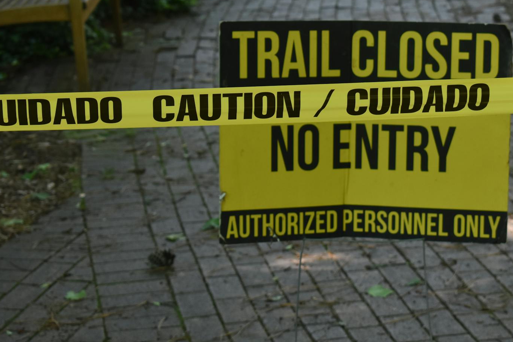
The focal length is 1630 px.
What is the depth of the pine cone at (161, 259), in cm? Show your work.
Edge pixels: (147, 258), (175, 256)
Actual span ≈ 13.7 cm
Span in pixels = √((175 - 147)² + (258 - 256)²) = 28 px
Distance = focal length · actual span / span in pixels = 1630 · 13.7 / 28 = 797.5 cm
